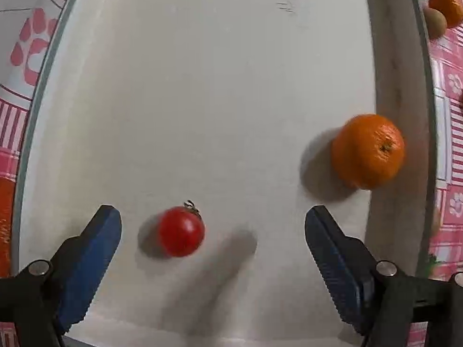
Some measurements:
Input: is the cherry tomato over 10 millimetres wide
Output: Yep
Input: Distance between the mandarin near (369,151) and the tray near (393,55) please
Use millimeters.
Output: About 93 millimetres
